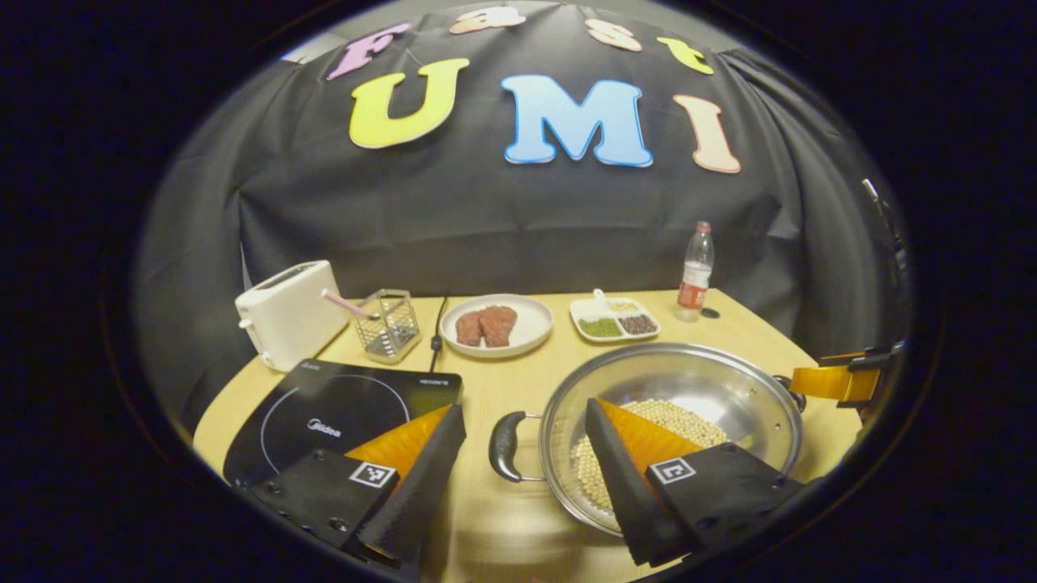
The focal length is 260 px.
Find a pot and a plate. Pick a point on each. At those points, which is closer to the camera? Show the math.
Pot: at (693, 375), depth ≈ 27.5 cm
Plate: at (535, 322), depth ≈ 52.9 cm
Comparison: 27.5 < 52.9
Closer to the camera: pot
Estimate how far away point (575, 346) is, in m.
0.450
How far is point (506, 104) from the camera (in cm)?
48.2
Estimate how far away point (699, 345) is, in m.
0.287
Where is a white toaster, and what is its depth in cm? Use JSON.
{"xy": [308, 318], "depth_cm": 39.5}
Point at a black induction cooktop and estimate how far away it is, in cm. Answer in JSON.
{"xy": [336, 403], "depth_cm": 23.8}
